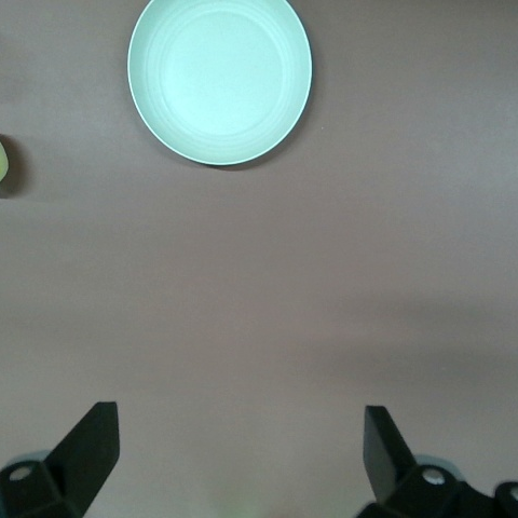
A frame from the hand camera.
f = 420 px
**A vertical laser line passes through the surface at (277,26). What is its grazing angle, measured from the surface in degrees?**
Around 68 deg

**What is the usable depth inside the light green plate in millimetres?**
Around 17 millimeters

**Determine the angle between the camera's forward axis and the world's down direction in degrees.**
Around 10 deg

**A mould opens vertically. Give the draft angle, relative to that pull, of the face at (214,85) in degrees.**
Around 89 deg

